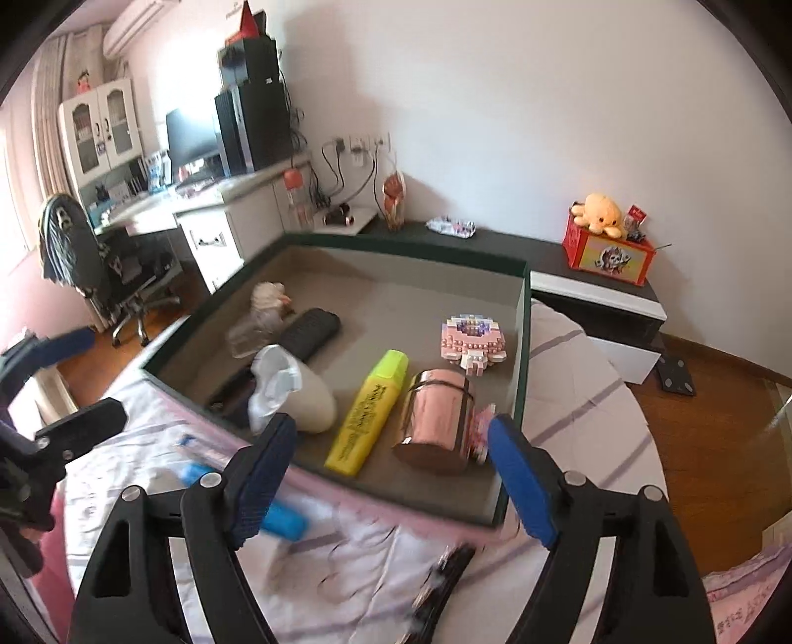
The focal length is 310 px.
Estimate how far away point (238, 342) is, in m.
0.269
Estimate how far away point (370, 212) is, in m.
1.238
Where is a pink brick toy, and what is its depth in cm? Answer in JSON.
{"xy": [473, 340], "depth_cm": 23.2}
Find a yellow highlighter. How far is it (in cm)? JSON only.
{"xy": [369, 411], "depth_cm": 20.7}
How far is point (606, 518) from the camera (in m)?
0.054
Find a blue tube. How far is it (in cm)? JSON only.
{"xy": [277, 518], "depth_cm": 15.5}
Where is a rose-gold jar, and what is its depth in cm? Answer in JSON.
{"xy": [438, 421], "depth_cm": 16.5}
